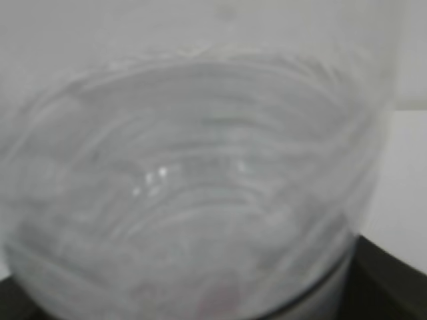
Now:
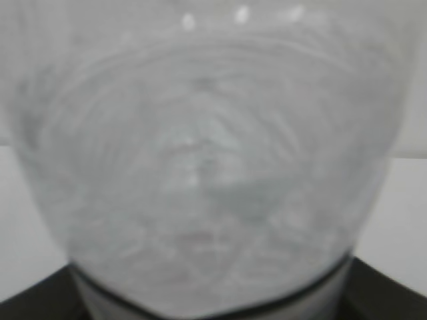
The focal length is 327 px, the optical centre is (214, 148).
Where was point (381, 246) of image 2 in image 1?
out of view
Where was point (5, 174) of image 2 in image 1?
out of view
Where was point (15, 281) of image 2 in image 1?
out of view
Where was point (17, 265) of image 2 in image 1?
out of view
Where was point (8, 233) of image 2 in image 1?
out of view
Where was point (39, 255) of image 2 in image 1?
out of view
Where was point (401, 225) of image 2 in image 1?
out of view
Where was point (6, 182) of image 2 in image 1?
out of view
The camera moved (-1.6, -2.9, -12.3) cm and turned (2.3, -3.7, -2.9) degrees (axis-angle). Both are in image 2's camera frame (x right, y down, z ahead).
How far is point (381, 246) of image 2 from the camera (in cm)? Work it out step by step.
Same point in image 1: out of view, so can't triangulate
Estimated depth: about 31.0 cm
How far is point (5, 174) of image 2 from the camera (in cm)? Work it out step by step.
Same point in image 1: out of view, so can't triangulate
Estimated depth: about 46.4 cm
